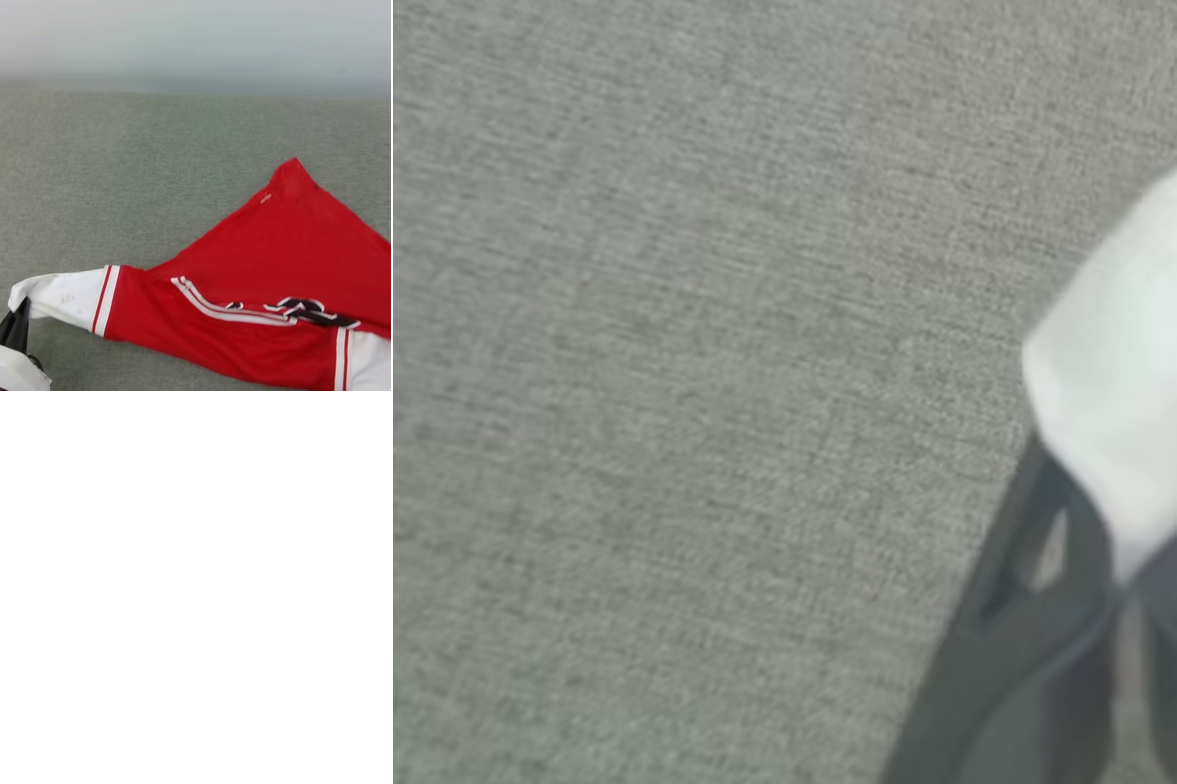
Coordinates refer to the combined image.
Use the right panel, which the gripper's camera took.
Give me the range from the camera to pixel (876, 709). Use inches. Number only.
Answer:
6.2
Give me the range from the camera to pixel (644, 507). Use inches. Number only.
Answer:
6.7
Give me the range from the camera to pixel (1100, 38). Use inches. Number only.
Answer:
8.4
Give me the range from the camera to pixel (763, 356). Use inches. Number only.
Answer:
7.1
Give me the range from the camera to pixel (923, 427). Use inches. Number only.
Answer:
6.9
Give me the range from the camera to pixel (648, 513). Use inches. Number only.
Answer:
6.7
